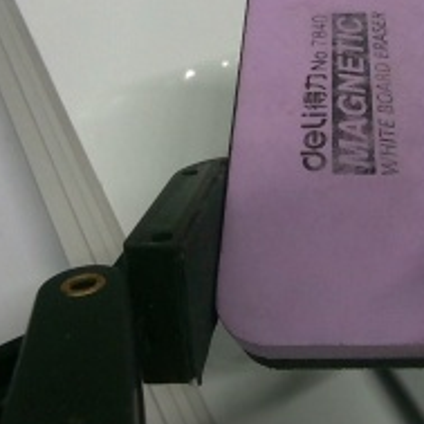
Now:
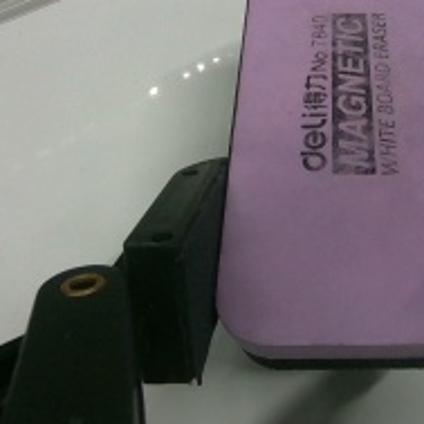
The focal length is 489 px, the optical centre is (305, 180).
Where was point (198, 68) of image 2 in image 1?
out of view
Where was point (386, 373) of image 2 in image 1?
out of view
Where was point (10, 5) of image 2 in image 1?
out of view
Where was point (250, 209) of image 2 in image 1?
moved
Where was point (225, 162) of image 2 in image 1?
on the gripper
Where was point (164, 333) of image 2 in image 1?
on the gripper
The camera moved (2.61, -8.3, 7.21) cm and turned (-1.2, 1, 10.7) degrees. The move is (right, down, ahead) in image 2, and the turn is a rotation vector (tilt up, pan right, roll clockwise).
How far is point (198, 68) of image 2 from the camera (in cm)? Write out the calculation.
In image 1: out of view, so can't triangulate
Estimated depth ≈ 17.7 cm
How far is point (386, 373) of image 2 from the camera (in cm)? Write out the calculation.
In image 1: out of view, so can't triangulate
Estimated depth ≈ 12.5 cm
